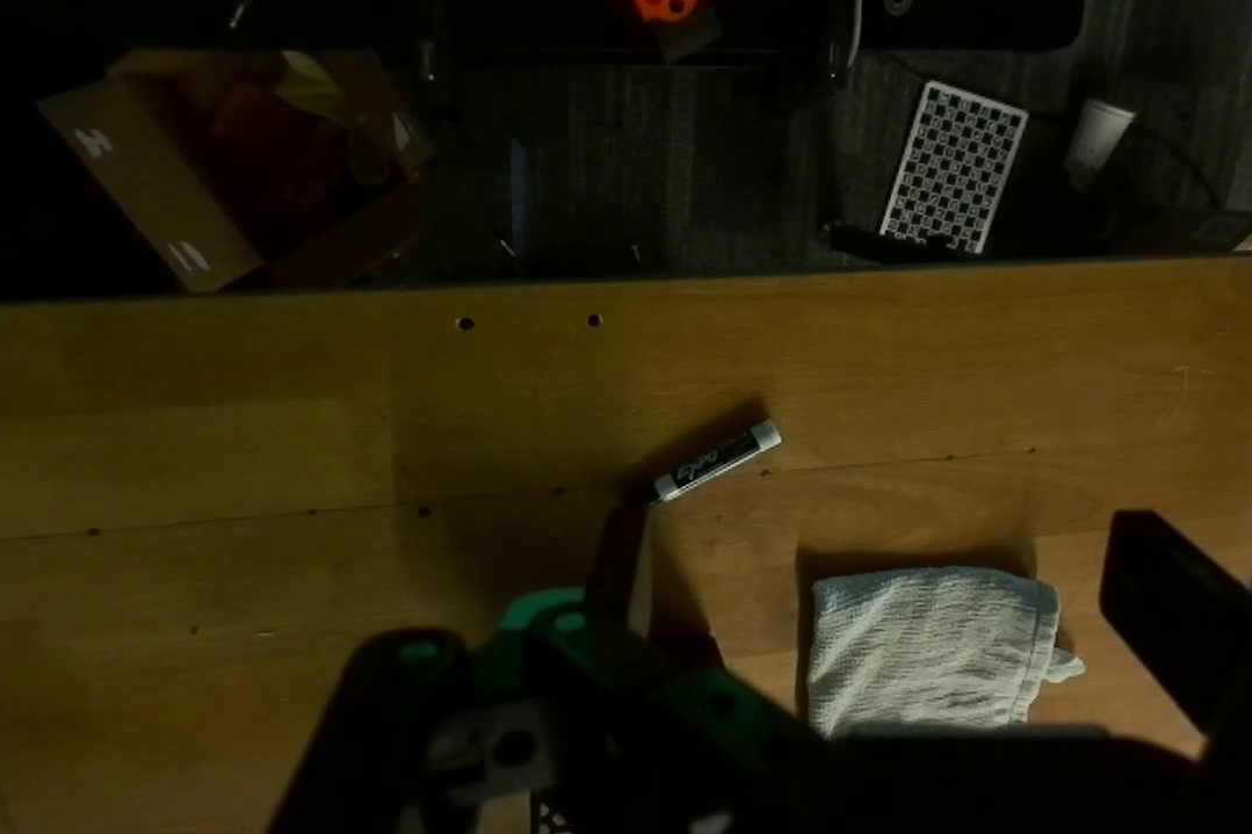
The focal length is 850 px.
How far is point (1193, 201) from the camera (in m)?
1.61
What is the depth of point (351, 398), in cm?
53.9
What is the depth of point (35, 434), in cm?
50.8
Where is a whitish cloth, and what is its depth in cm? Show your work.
Location: (934, 652)
Endpoints: (811, 655), (1053, 643)
Size in pixels = sqrt((1053 - 811)^2 + (655 - 643)^2) = 242 px
True size: about 19.3 cm
Depth = focal length * true size / size in pixels = 850 * 19.3 / 242 = 67.8 cm
